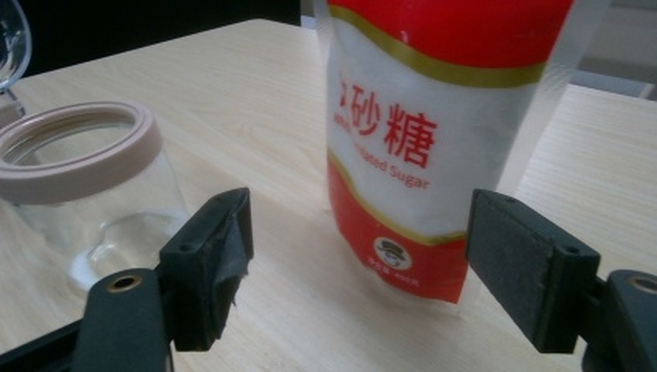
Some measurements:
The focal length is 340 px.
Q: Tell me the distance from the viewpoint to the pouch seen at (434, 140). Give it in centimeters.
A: Around 12.7 cm.
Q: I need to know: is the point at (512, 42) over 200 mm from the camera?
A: No.
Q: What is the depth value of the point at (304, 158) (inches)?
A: The camera is 12.3 in from the point at (304, 158).
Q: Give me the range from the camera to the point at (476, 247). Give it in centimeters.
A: About 9.7 cm.
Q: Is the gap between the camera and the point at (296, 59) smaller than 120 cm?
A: Yes.
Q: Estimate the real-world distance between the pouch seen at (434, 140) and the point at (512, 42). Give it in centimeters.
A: My estimate is 4.0 cm.
